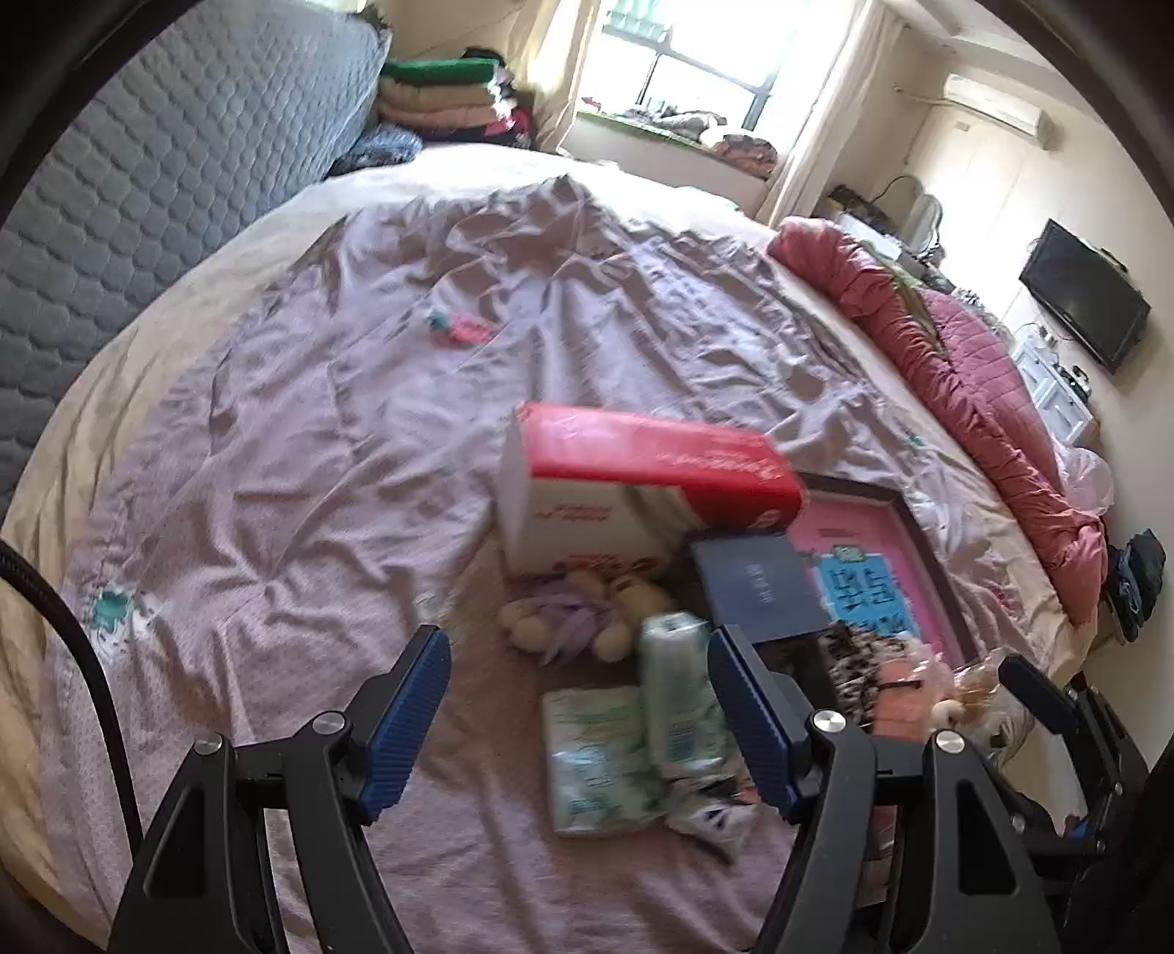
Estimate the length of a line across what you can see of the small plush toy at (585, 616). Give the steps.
Real size ≈ 8.2 cm
Edge pixels: (498, 619), (654, 614)
Size in pixels = √((654 - 498)² + (619 - 614)²) = 156 px
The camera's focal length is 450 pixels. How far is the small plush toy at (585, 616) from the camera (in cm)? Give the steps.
Depth = focal length × real size / size in pixels = 450 × 8.2 / 156 = 23.7 cm
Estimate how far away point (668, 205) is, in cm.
107.3
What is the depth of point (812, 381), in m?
0.513
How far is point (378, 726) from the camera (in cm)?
7.2
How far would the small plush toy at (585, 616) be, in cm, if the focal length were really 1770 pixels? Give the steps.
Depth = focal length × real size / size in pixels = 1770 × 8.2 / 156 = 93.0 cm
